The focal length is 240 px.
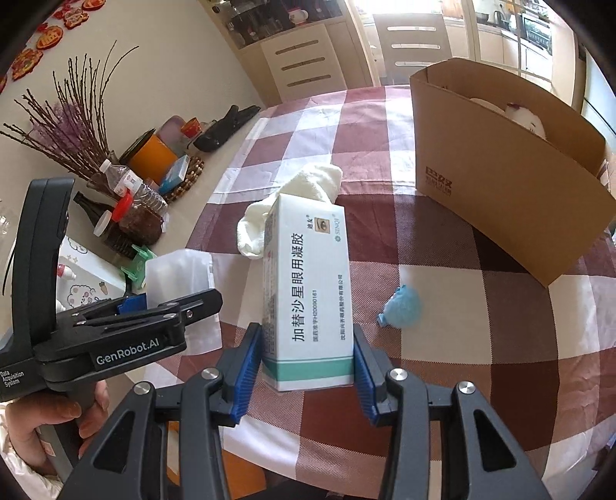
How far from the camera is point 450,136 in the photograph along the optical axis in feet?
0.558

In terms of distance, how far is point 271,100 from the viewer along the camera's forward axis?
45.76 inches

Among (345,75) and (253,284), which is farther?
(345,75)

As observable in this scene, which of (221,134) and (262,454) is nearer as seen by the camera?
(262,454)

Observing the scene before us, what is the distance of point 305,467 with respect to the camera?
187mm

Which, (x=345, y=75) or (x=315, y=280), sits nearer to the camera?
(x=315, y=280)

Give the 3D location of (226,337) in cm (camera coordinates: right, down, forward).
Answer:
(-10.3, 9.5, 29.8)

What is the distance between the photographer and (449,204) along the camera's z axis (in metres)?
0.252

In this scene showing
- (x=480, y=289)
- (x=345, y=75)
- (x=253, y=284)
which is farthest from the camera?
(x=345, y=75)

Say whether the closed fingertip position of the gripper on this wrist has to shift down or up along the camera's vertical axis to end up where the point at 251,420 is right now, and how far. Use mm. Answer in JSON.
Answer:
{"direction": "down", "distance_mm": 147}

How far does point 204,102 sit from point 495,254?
119.4 centimetres

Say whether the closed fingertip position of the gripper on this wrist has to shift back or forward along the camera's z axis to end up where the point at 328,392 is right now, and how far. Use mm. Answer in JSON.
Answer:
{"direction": "forward", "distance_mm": 94}

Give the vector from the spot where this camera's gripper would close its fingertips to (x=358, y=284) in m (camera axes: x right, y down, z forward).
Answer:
(0.062, -0.016, 0.138)

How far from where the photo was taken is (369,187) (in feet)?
1.054

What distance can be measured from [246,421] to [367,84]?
4.707 feet

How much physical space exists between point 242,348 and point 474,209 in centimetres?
27.3

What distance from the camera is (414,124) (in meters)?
0.202

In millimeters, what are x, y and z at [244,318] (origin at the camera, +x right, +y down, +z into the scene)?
(-78, 69, 301)

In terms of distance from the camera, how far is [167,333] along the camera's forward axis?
0.323ft

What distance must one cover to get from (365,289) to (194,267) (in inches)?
7.15

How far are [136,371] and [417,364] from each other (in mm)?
463

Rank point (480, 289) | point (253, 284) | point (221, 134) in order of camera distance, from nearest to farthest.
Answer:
1. point (480, 289)
2. point (253, 284)
3. point (221, 134)

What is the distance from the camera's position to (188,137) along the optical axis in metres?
0.647

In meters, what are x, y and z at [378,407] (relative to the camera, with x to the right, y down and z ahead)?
(0.026, 0.049, 0.068)

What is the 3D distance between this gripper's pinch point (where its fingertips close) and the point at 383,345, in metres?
0.134

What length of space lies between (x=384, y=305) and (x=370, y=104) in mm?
451

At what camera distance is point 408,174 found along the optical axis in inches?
12.10
